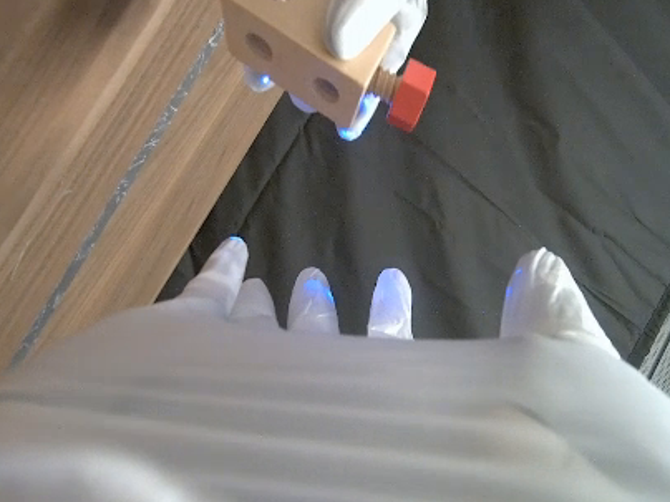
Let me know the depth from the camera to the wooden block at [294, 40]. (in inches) 5.6 in
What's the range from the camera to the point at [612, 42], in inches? 26.9 in
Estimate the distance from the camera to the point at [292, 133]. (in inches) 24.2 in
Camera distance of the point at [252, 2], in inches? 5.6 in
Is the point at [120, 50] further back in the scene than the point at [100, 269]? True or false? false
